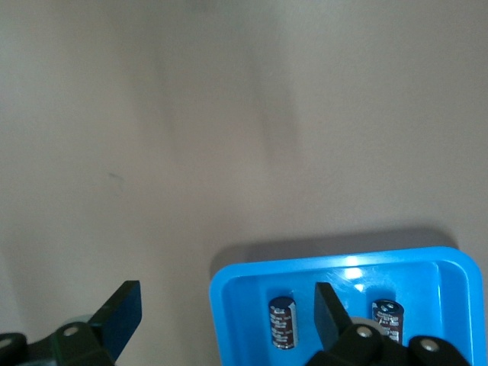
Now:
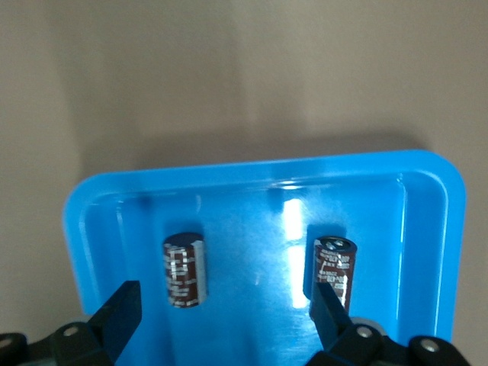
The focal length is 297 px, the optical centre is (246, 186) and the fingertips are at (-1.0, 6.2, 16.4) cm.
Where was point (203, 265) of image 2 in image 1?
[296, 321]
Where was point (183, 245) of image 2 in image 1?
[283, 307]
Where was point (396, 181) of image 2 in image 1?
[430, 264]
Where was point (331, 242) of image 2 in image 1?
[384, 305]
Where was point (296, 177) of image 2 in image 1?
[357, 266]
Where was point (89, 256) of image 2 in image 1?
[224, 317]
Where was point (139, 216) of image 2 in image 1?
[251, 287]
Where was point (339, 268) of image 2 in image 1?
[391, 325]
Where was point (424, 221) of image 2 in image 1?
[454, 293]
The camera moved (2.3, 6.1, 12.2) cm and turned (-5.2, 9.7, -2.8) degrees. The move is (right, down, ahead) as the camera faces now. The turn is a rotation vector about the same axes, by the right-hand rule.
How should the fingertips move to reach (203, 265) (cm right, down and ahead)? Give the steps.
Match in image 1: (296, 321)
Lens distortion: small
Corrected for the turn = (296, 321) rotated by (5.2, -9.7, 2.8) degrees = (239, 289)
Shift in x = 239 − 203 = 36 px
Pixels from centre = 239 − 246 = -7 px
Depth = (focal length × move right − pixels from centre × move ahead) / shift = (297 × 2.3 − (-7) × 12.2) / 36 = (683.1 − (-85.4)) / 36 = 768.5 / 36 = 21.3 cm
Right of the camera = (x − centre x) × depth / focal length = (203 − 246) × 21.3 / 297 = -3.1 cm
Down from the camera = (y − centre y) × depth / focal length = (265 − 186) × 21.3 / 297 = 5.7 cm
Offset = (right, down, depth) − fingertips = (-3.1, 5.7, 21.3) − (-1.0, 6.2, 16.4) = (-2.1, -0.5, 4.9) cm
Would the fingertips close on that exact spot? no
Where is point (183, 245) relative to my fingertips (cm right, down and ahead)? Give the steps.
Match in image 1: (283, 307)
Lens distortion: small
Corrected for the turn = (283, 307) rotated by (5.2, -9.7, 2.8) degrees = (227, 276)
Shift in x = 227 − 183 = 44 px
Pixels from centre = 227 − 246 = -19 px
Depth = (focal length × move right − pixels from centre × move ahead) / shift = (297 × 2.3 − (-19) × 12.2) / 44 = (683.1 − (-231.8)) / 44 = 914.9 / 44 = 20.8 cm
Right of the camera = (x − centre x) × depth / focal length = (183 − 246) × 20.8 / 297 = -4.4 cm
Down from the camera = (y − centre y) × depth / focal length = (245 − 186) × 20.8 / 297 = 4.1 cm
Offset = (right, down, depth) − fingertips = (-4.4, 4.1, 20.8) − (-1.0, 6.2, 16.4) = (-3.4, -2.1, 4.4) cm
Would the fingertips close on that exact spot? no
